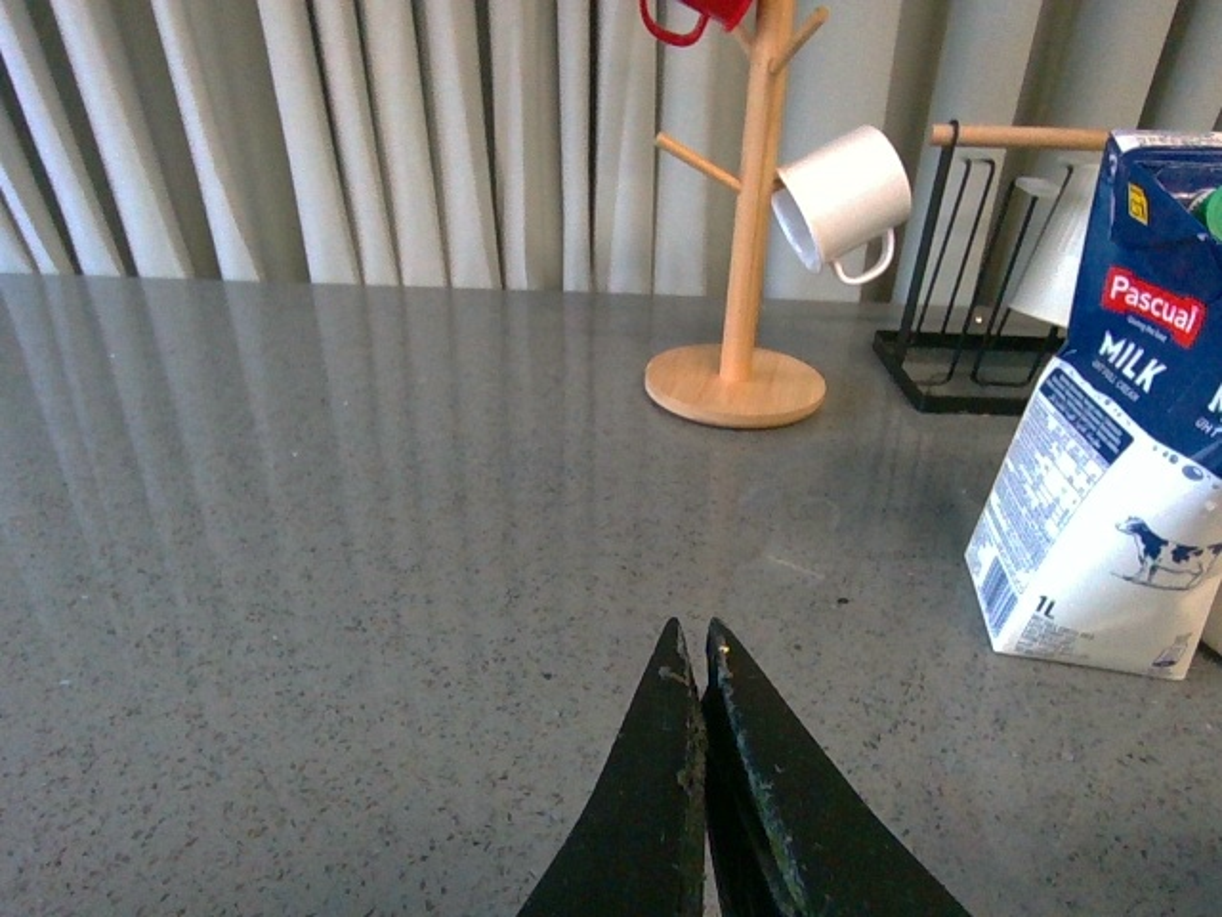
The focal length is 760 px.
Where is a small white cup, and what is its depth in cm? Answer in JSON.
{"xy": [841, 201], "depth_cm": 45.6}
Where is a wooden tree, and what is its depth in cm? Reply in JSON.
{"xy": [739, 230], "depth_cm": 48.2}
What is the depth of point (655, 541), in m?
0.38
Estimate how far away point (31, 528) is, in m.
0.37
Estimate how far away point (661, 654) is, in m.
0.09
